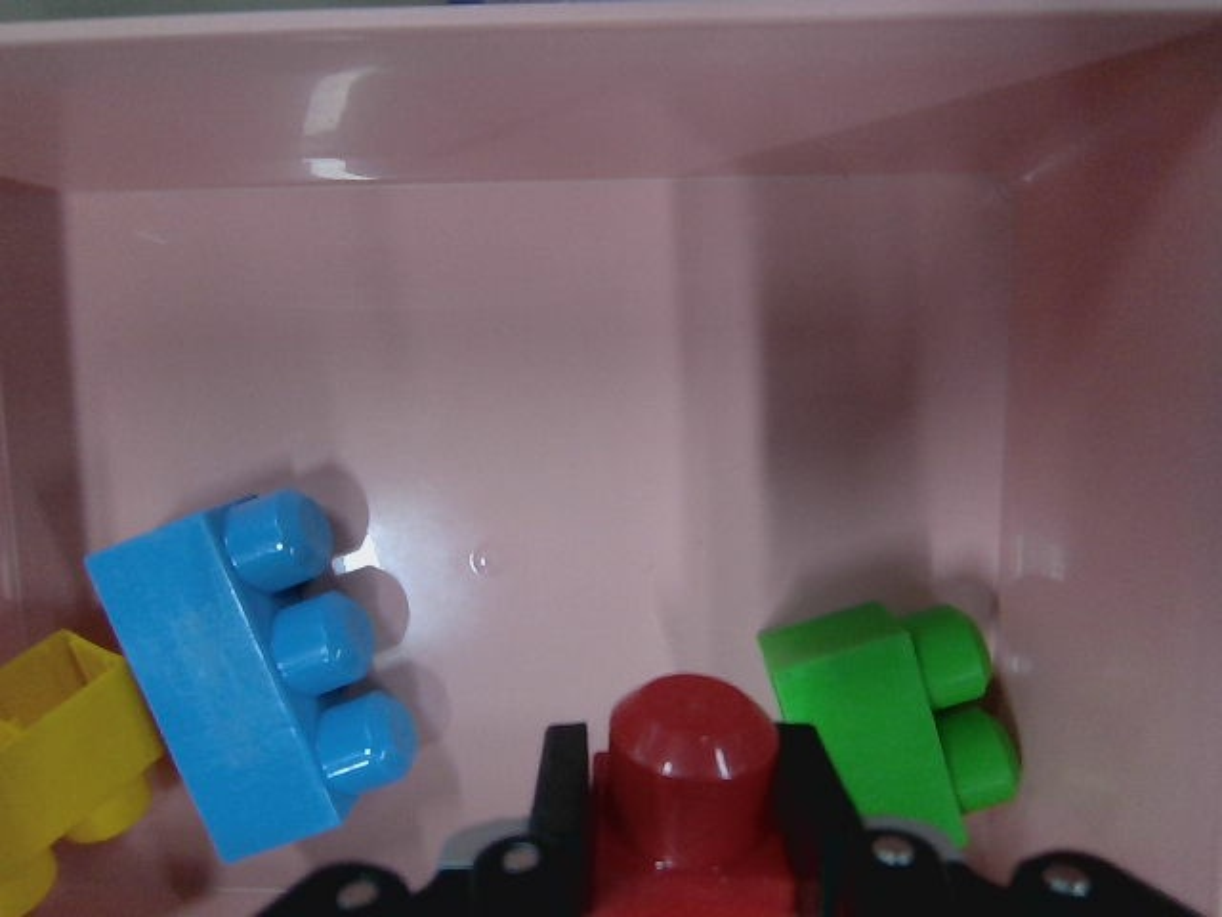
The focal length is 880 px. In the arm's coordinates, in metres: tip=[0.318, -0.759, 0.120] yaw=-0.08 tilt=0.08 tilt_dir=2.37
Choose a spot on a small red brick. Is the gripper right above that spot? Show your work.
Small red brick: pixel (692, 767)
Spot straight below the gripper: (682, 784)
Error right in the image ~ 0.001 m
Error up in the image ~ 0.016 m
Image right, in the arm's axes = (cos(yaw), sin(yaw)) = (cos(-0.08), sin(-0.08)) = (0.997, -0.080)
Image up, in the arm's axes = (-sin(yaw), cos(yaw)) = (0.080, 0.997)
Move = error right * image right + error up * image up = 0.001 * (0.997, -0.080) + 0.016 * (0.080, 0.997) = (0.002, 0.016) m
Target = tip + move = (0.318, -0.759) + (0.002, 0.016) = (0.320, -0.743) m
Distance to move = sqrt(0.002**2 + 0.016**2) = 0.016 m
Lined up (within 0.02 m)? 0.016 < 0.02, so yes
